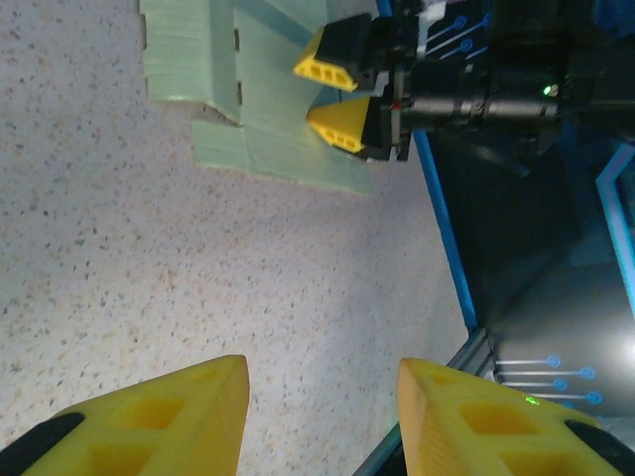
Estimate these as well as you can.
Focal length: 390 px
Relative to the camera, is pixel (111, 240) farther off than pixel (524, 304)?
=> Nope.
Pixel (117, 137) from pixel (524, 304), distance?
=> The 3D distance between pixel (117, 137) and pixel (524, 304) comes to 23.4 in.
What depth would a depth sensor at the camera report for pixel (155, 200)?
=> In camera coordinates, pixel (155, 200) has a depth of 9.5 in.
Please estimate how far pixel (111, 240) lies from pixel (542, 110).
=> A string stretched from pixel (111, 240) to pixel (542, 110) would measure 11.7 in.
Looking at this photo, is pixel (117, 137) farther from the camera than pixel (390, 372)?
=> Nope.
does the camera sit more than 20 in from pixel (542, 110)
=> Nope.
